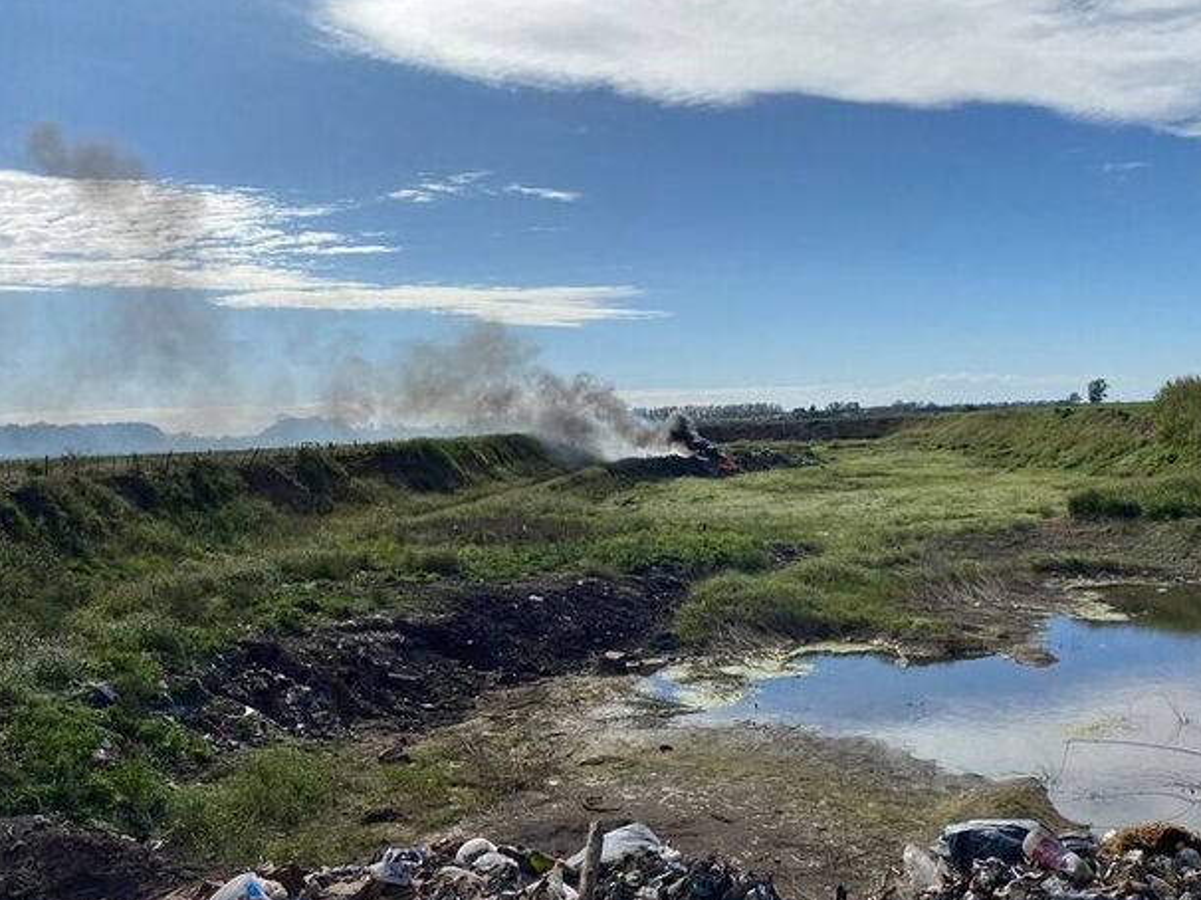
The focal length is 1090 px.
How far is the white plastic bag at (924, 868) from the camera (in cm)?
696.3
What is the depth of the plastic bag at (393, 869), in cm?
665.2
